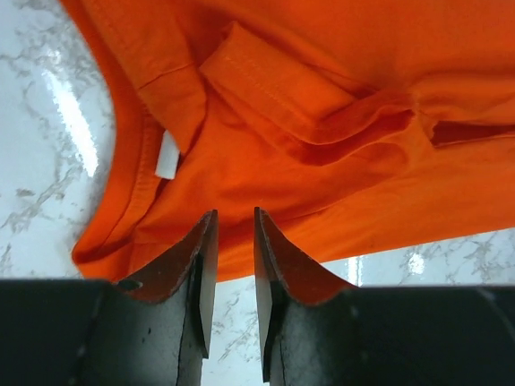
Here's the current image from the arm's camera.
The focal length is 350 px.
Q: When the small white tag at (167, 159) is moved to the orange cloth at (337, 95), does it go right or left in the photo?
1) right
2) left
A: 1) right
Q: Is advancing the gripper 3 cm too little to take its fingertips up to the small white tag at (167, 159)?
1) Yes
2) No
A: 1) Yes
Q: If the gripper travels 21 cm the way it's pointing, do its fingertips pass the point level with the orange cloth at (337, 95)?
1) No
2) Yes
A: 2) Yes
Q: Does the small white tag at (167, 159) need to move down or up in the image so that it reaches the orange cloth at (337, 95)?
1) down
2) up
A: 2) up
